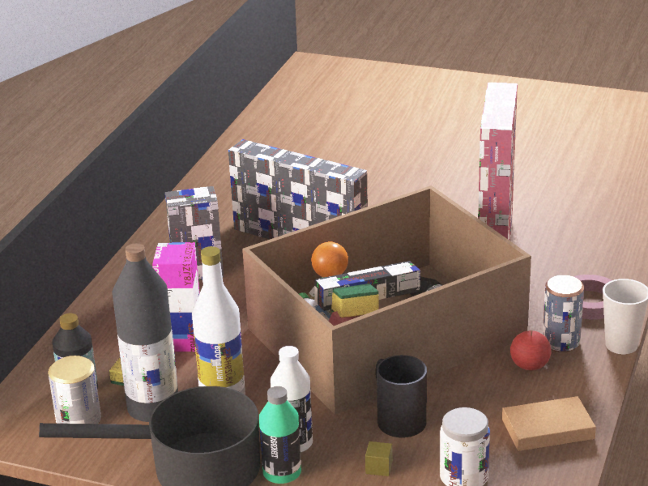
**Q: distance between the cup at (624,314) and the spot at (97,424)?**
0.90 metres.

**Between the pot at (190,432) and the box at (548,423), how far is it?**
0.58 metres.

**Is the box at (548,423) at less than 3 metres from the camera? Write 1 for yes and 0 for no.**
1

**Give me the depth of the pot at (190,432).**
2.38 metres.

**Depth of the cup at (624,314) from the viewer?**
2.49 metres.

**i need the depth for the spot at (549,179)**
3.08 metres.

**Given 7.7 metres, is the spot at (326,74) nearer the camera than that? Write 1 for yes and 0 for no.**
1

**I need to know which is nearer the camera, the spot at (532,217) or the spot at (498,346).**
The spot at (498,346).

